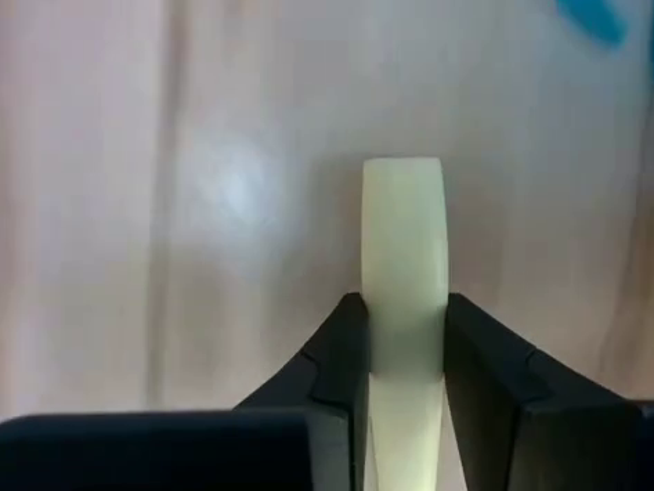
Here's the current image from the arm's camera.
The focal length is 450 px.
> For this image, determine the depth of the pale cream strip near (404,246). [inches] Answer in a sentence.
I'd say 3.8 in.
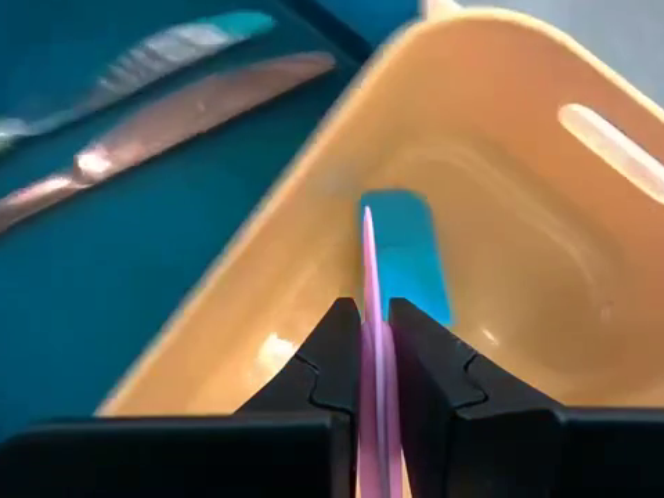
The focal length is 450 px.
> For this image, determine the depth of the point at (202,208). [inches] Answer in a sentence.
I'd say 7.8 in.
